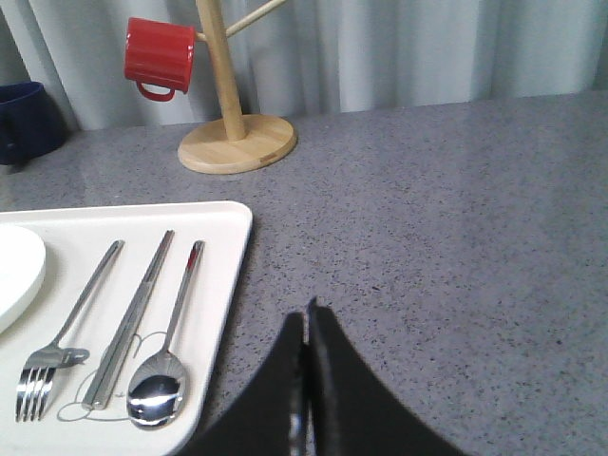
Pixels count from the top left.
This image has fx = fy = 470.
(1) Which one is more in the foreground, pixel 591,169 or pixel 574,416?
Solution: Pixel 574,416 is in front.
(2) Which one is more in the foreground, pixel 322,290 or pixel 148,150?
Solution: Pixel 322,290 is in front.
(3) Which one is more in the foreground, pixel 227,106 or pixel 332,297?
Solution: Pixel 332,297 is in front.
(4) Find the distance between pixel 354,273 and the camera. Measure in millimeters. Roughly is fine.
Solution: 381 millimetres, roughly.
